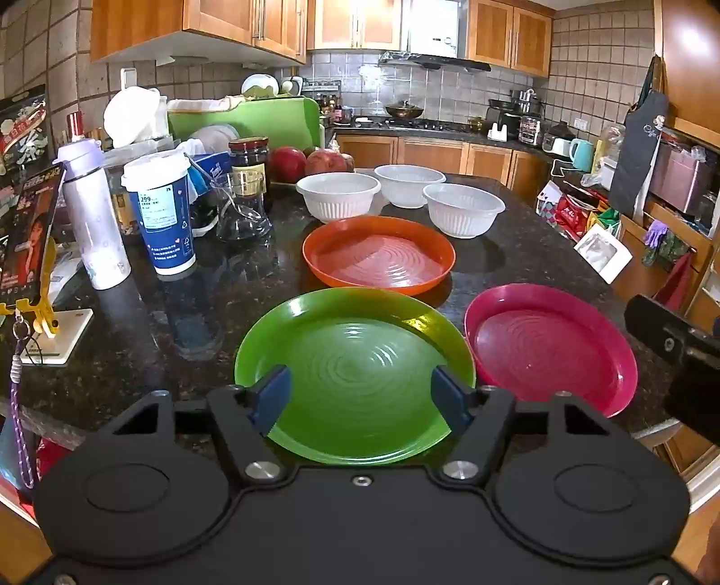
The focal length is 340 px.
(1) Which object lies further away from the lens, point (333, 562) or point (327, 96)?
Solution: point (327, 96)
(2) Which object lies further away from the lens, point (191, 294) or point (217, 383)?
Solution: point (191, 294)
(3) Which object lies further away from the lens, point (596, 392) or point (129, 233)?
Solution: point (129, 233)
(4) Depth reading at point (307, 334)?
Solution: roughly 29.6 centimeters
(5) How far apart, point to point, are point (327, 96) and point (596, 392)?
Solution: roughly 301.6 centimeters
